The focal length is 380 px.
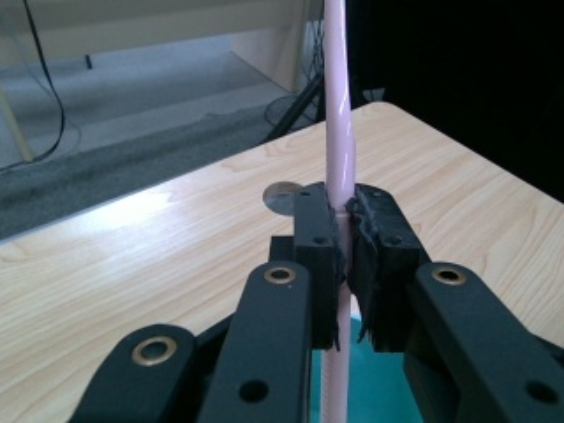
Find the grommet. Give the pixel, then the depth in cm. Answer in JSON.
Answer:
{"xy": [282, 194], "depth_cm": 38.3}

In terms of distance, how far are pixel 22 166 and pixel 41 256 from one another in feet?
3.993

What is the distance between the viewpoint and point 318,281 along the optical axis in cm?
7.7

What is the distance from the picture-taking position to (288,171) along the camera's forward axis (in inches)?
16.08

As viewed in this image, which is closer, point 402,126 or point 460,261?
point 460,261

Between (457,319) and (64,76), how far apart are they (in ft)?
6.679

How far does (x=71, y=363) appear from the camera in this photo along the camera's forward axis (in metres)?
0.248

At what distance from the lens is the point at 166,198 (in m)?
0.364

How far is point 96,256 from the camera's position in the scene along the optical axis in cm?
30.9

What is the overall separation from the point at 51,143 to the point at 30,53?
31.9cm

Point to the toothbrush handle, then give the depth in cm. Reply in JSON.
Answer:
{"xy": [339, 133], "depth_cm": 9.6}

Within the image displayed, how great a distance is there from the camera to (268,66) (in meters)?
1.901

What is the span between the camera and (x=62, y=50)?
1.237 m

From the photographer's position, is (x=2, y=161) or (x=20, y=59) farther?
(x=2, y=161)

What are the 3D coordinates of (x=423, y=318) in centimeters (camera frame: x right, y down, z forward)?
(2.6, 1.9, 6.7)

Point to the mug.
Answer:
(374, 385)

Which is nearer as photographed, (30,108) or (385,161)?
(385,161)

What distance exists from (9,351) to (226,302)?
0.455 feet

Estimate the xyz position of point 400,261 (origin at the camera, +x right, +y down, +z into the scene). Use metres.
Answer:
(0.024, 0.010, 0.076)

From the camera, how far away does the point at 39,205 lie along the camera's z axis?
1.187 meters
